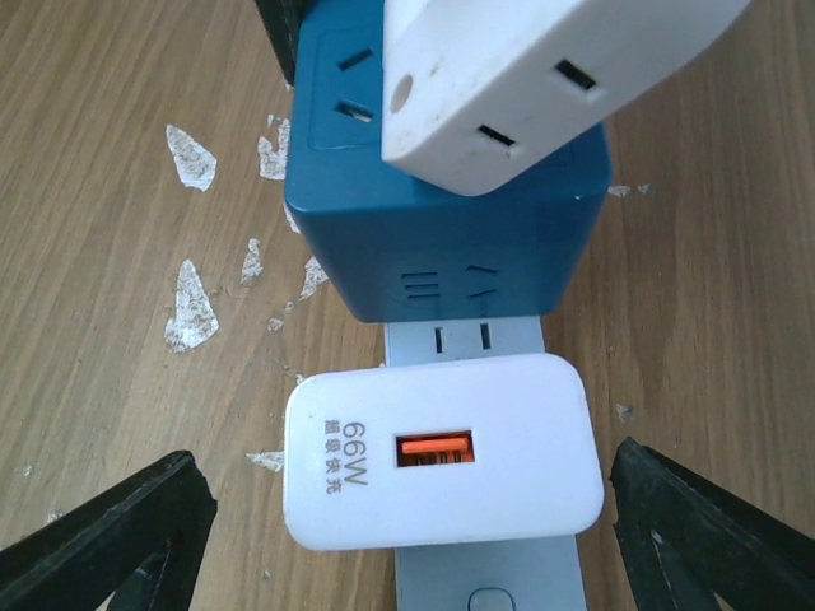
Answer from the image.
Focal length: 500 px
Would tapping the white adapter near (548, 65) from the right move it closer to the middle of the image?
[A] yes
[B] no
A
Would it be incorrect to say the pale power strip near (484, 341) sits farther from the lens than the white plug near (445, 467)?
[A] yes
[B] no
B
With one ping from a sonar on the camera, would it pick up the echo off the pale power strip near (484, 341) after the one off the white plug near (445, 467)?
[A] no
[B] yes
B
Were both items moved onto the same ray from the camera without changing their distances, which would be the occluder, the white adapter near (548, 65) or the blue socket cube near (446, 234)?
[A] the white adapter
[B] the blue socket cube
A
